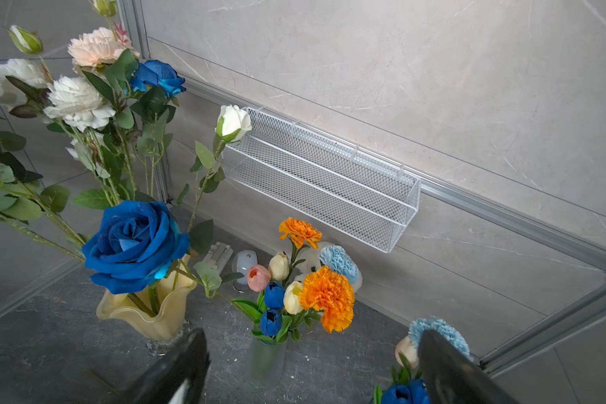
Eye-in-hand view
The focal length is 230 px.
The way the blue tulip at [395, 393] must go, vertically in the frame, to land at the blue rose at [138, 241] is up.
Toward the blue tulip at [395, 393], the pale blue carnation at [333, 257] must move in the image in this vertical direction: down.
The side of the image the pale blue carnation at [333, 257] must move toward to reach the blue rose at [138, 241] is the left.
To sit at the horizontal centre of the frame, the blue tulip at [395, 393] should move left.
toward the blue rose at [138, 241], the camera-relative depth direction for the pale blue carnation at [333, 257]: closer
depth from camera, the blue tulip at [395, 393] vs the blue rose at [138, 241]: farther
